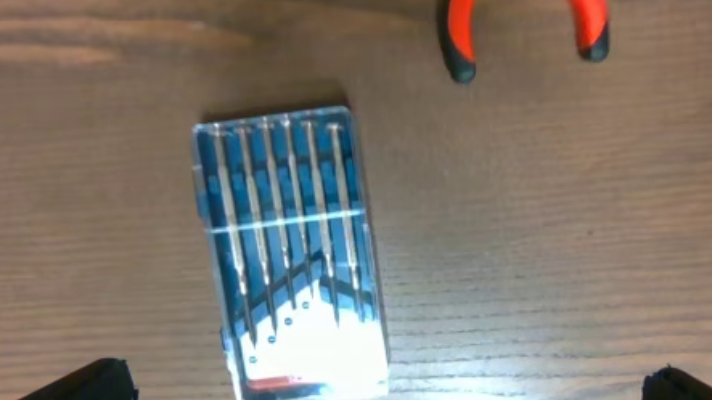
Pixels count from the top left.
* **the spot at <563, 296> range from camera:** 24 centimeters
* **the spot at <651, 95> camera distance:** 23 centimeters
* **the spot at <270, 370> depth:** 25 centimeters
* **the spot at <179, 254>–the spot at <651, 95> distance:** 23 centimeters
